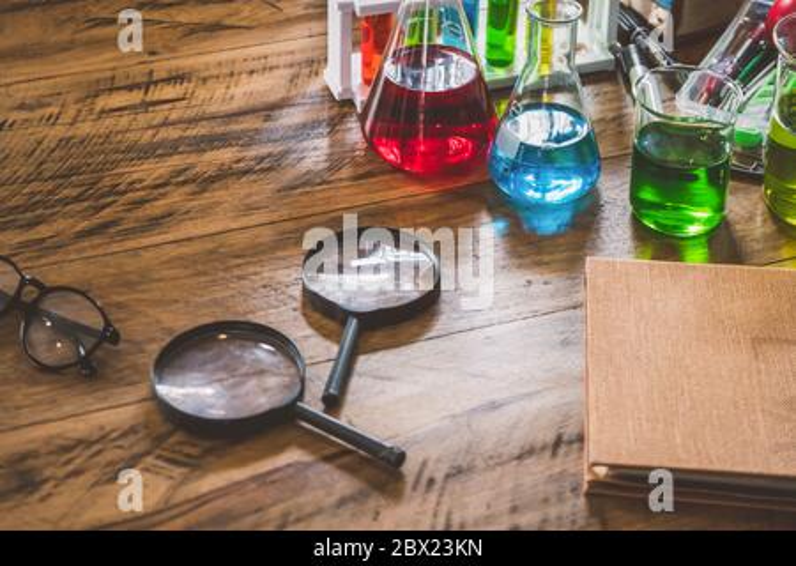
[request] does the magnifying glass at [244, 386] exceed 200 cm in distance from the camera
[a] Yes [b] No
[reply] [b]
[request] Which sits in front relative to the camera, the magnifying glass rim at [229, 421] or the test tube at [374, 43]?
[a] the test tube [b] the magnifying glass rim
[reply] [b]
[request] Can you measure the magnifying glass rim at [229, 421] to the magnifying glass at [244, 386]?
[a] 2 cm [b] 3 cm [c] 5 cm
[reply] [b]
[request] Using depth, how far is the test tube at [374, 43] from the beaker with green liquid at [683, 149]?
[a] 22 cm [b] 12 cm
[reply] [a]
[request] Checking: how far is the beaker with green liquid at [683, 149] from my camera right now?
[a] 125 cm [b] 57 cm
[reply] [a]
